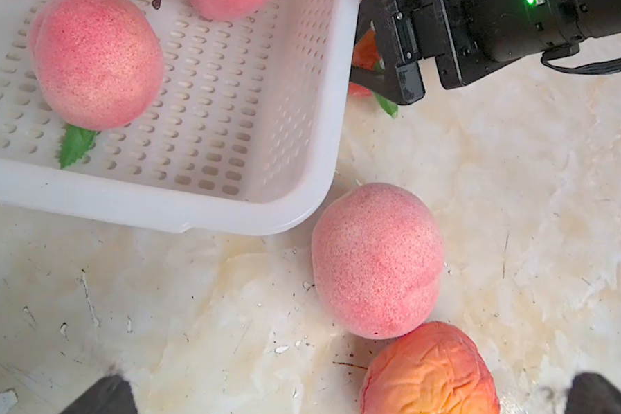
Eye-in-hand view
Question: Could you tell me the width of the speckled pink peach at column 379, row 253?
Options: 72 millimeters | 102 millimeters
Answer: 72 millimeters

